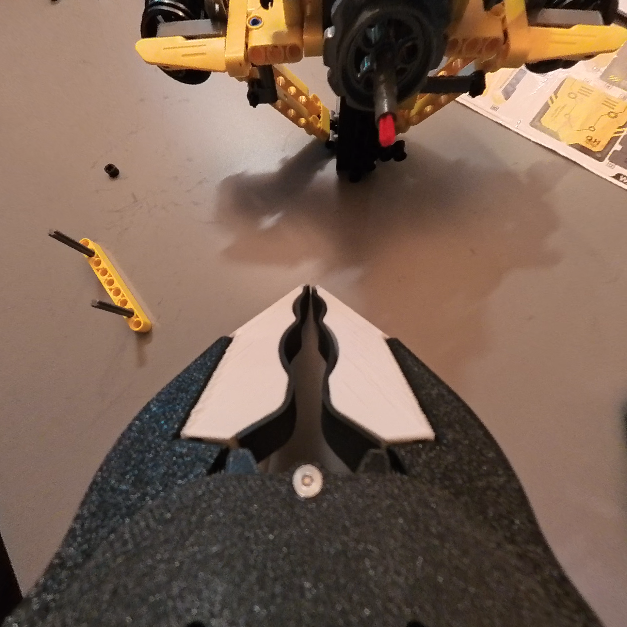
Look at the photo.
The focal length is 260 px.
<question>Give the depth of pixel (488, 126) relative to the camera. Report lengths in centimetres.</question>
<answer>about 17.9 centimetres</answer>
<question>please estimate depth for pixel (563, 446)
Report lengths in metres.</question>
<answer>about 0.131 metres</answer>
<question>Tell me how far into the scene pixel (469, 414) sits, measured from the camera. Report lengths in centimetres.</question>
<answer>about 6.9 centimetres</answer>
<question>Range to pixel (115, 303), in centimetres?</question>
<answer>about 15.1 centimetres</answer>
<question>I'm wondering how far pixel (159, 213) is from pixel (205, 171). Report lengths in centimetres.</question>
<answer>about 4.2 centimetres</answer>
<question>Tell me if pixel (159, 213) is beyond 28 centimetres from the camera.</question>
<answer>no</answer>
